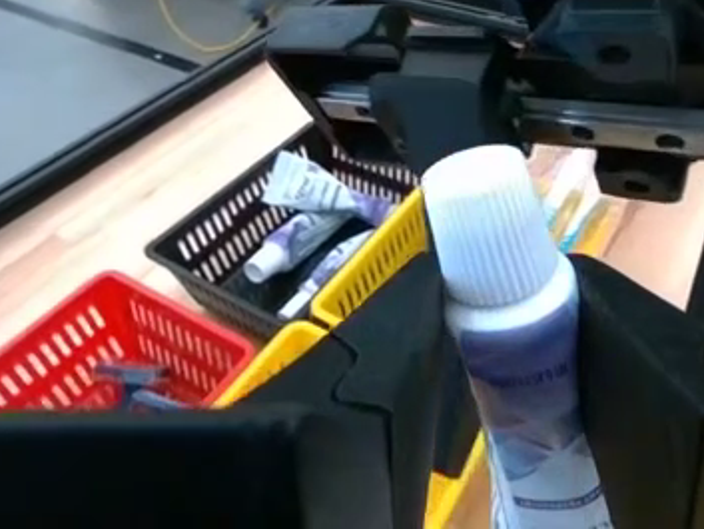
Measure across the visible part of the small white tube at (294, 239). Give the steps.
Real size: about 6.8 cm
Edges: (248, 276), (329, 213)
Apparent size = sqrt((329 - 248)^2 + (276 - 213)^2) = 103 px
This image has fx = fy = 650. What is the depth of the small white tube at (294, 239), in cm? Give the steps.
Depth = focal length * real size / apparent size = 650 * 6.8 / 103 = 42.9 cm
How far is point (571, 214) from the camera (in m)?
0.381
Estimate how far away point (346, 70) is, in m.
0.164
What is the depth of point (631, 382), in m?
0.075
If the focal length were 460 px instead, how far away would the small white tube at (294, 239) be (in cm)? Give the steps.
Depth = focal length * real size / apparent size = 460 * 6.8 / 103 = 30.4 cm
